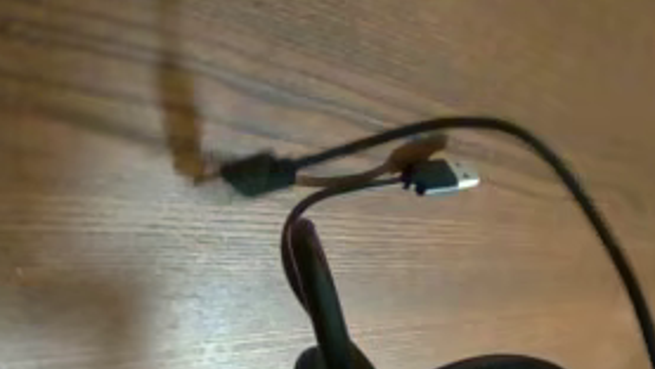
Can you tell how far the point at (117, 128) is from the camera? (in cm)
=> 20.9 centimeters.
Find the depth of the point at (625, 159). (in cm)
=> 46.0 centimeters.
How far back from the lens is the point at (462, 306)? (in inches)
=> 15.1 inches.
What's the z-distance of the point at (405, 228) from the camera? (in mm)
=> 324 millimeters.
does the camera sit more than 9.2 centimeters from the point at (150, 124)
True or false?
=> True.
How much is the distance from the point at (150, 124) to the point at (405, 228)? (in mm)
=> 140 millimeters.
